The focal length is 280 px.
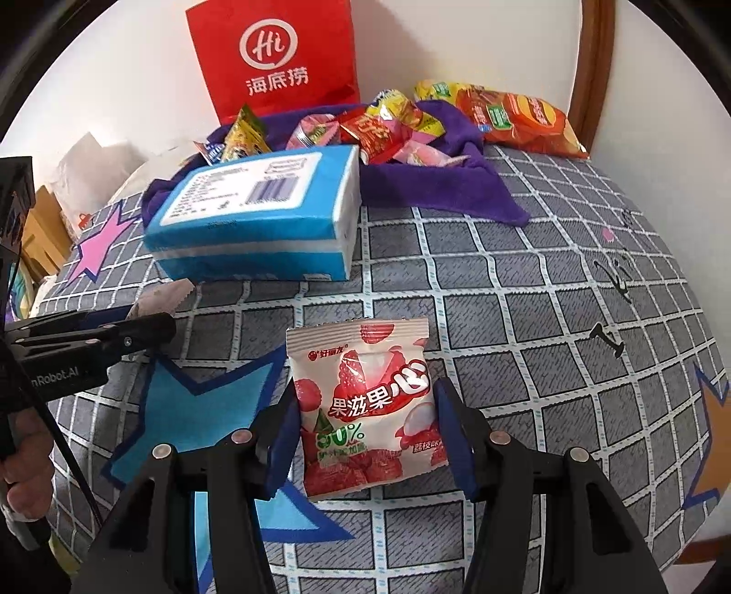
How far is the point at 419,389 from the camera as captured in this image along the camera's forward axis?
0.104 m

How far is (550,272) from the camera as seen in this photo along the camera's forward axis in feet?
0.578

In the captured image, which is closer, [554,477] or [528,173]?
[554,477]

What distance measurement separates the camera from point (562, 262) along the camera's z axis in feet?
0.593

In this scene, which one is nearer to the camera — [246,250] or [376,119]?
[246,250]

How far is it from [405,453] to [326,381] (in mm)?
41

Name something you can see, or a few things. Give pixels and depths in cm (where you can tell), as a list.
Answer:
- red paper bag [273, 60]
- grey checked bedspread [525, 320]: 15.8 cm
- orange chip bag [516, 119]: 27.2 cm
- purple towel [438, 192]: 21.0 cm
- strawberry gummy packet [365, 411]: 10.0 cm

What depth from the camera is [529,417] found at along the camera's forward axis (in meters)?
0.123

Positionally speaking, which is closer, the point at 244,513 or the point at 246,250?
the point at 244,513

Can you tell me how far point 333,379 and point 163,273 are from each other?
0.212 metres

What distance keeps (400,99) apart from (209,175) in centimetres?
21.2

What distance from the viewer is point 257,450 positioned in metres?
0.070

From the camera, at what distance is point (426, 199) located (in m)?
0.216

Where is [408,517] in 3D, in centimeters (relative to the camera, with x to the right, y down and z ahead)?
(1.7, 9.5, 10.3)

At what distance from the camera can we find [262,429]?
0.078 meters

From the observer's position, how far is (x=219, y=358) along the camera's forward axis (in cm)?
15.6

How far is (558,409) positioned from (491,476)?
0.092 metres

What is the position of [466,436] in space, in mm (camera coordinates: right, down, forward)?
(29, 38, 76)
